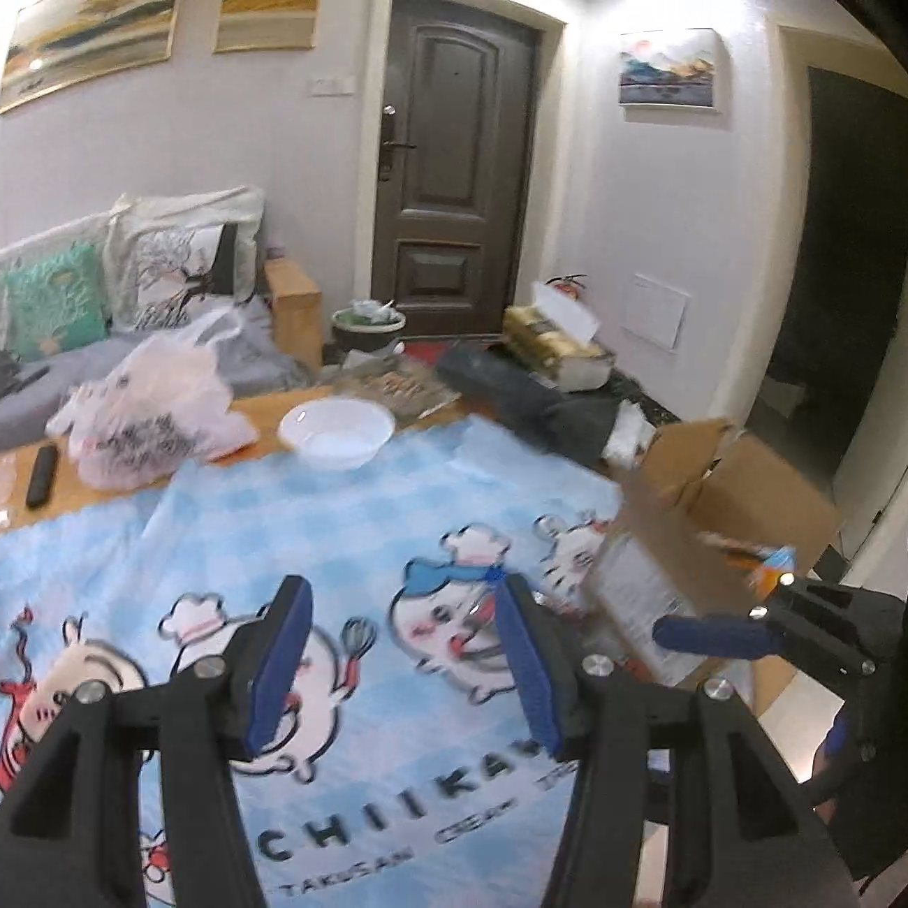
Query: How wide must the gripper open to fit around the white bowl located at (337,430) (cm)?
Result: 14 centimeters
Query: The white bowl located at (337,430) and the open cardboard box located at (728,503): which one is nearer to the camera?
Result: the open cardboard box
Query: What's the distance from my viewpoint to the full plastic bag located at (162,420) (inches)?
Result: 16 inches
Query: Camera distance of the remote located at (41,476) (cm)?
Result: 44 centimeters
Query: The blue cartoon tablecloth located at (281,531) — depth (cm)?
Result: 43 centimeters
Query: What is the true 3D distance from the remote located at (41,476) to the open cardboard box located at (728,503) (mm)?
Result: 836 millimeters
